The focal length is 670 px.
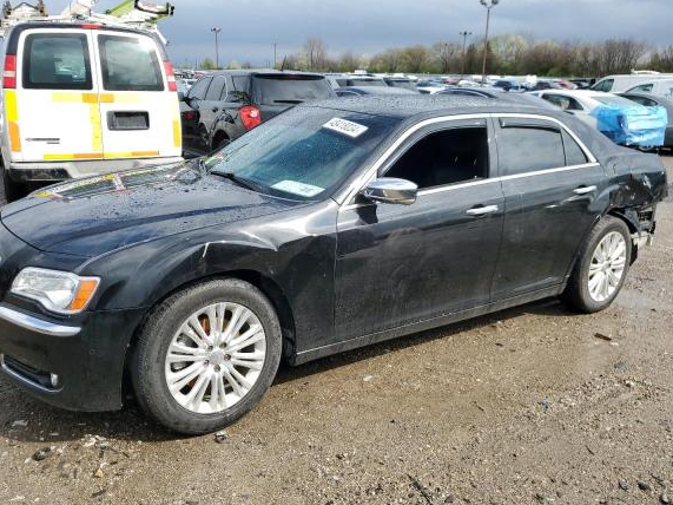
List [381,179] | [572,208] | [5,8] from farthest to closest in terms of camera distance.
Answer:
[5,8]
[572,208]
[381,179]

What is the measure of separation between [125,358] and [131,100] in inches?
189

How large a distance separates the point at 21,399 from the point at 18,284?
2.73 ft

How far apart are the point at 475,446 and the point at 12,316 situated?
229cm

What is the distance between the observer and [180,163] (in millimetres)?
4707

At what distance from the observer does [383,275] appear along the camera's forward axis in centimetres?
372

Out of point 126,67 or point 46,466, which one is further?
point 126,67

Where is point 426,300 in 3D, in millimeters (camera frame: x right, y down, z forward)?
(535, 285, 3986)

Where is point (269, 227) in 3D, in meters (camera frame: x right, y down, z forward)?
(-0.34, -0.13, 3.35)

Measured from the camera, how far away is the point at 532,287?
463 centimetres

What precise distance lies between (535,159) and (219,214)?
2303 millimetres

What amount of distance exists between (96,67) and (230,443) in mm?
5085

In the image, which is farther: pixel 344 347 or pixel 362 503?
pixel 344 347

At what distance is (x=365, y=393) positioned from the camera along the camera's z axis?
3.78 meters

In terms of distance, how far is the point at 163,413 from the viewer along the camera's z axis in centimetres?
310

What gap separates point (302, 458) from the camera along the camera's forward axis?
313 cm

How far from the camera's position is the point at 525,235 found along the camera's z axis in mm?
4388

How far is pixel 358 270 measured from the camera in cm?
361

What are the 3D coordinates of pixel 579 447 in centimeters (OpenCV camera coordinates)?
(121, 97, 333)

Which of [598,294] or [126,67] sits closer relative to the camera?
[598,294]

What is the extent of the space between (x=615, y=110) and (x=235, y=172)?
1243 cm

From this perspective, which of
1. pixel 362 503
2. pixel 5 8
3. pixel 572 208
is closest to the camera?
pixel 362 503

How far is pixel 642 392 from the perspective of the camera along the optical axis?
3959mm
